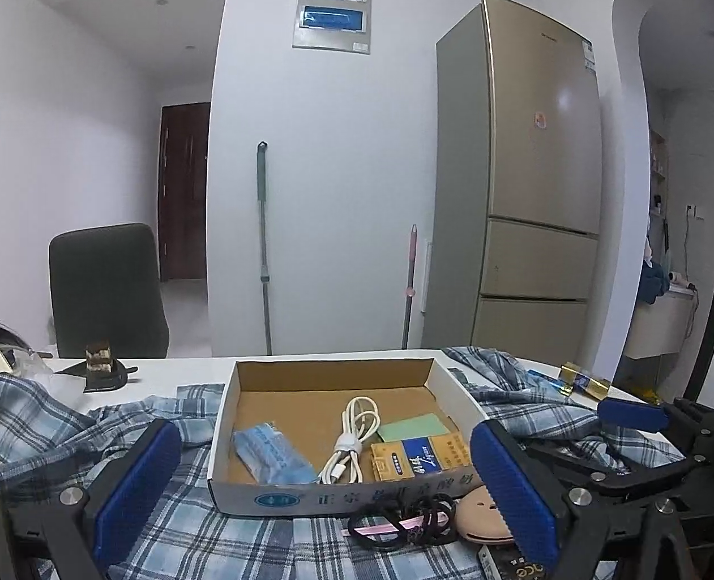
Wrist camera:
Could you estimate how much farther point (340, 197) is from the camera than point (508, 301)? Answer in a sentence.
Depth difference is 32 cm.
what depth is point (362, 103) at
Tell me briefly.
Roughly 132 cm from the viewpoint.
Find the depth of point (513, 359). Tell me briefly.
Depth: 52 cm.
Tell me the distance from the camera to point (473, 407). Tell me briefly.
Depth: 32 cm.
How far from the camera would you say point (218, 139) is? Answer in a sentence.
The camera is 125 cm from point (218, 139).
depth from camera for point (119, 204)
Tell me briefly.
About 262 cm.
